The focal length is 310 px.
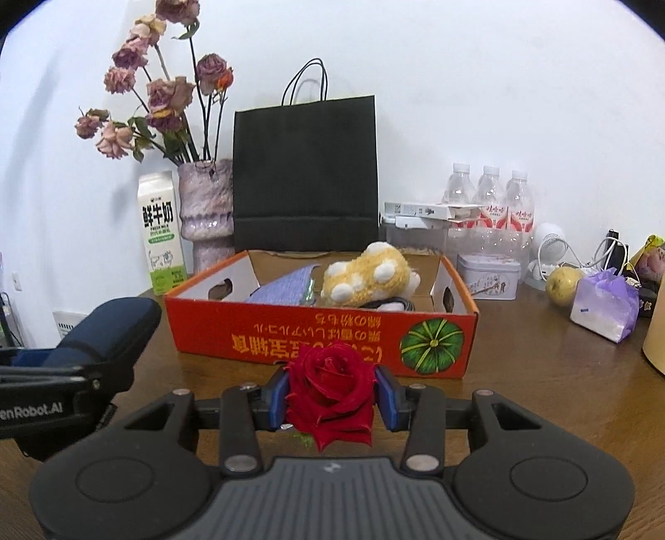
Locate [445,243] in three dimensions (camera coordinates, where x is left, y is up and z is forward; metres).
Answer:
(-0.186, 0.094, 0.484)

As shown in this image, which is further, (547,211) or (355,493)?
(547,211)

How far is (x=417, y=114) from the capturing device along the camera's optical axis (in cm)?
50.1

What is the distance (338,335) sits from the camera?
0.281m

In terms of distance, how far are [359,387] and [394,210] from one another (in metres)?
0.428

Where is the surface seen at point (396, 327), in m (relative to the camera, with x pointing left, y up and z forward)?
(-0.055, -0.024, 0.267)

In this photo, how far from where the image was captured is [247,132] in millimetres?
462

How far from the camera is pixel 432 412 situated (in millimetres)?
79

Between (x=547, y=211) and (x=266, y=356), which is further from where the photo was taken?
(x=547, y=211)

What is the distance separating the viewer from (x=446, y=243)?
487 mm

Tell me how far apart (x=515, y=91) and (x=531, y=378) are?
0.559 metres

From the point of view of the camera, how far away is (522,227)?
49.1 centimetres

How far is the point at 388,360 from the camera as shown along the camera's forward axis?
0.282 m

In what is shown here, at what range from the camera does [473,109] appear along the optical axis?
1.560 feet

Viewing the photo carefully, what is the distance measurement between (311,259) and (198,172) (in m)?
0.261

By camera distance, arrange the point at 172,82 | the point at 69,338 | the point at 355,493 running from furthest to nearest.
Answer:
1. the point at 172,82
2. the point at 69,338
3. the point at 355,493

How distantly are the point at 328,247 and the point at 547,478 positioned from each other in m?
0.480

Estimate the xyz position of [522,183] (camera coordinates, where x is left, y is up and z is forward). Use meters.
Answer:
(-0.363, 0.223, 0.482)

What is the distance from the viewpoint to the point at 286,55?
487 millimetres

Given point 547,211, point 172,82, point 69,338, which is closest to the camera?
point 69,338

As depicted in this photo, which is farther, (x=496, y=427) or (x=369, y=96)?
(x=369, y=96)

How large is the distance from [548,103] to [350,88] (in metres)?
0.423

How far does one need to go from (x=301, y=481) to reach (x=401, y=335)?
228 millimetres
